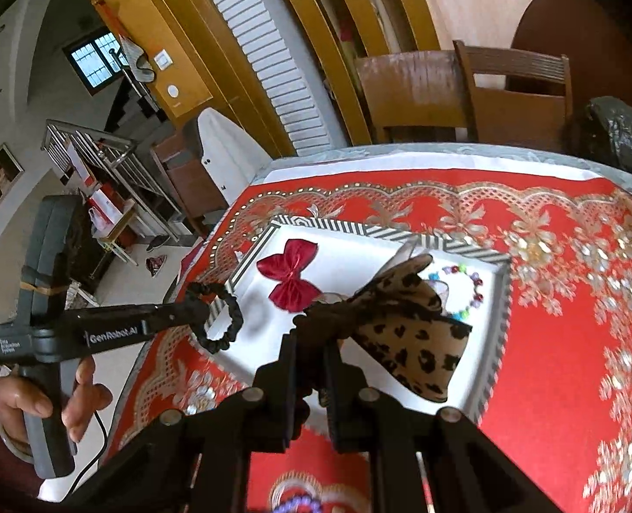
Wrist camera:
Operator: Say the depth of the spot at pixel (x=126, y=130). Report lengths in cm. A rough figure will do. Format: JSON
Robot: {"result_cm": 261}
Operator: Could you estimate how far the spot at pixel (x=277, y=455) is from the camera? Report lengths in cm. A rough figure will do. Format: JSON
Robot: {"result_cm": 21}
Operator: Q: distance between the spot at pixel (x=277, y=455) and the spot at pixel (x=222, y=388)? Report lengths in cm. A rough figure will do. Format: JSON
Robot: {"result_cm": 11}
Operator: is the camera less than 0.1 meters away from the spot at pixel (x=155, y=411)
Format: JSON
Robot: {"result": false}
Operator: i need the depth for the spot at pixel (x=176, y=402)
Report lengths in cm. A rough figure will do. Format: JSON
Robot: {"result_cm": 29}
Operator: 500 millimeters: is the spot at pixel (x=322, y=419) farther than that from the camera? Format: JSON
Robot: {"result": false}
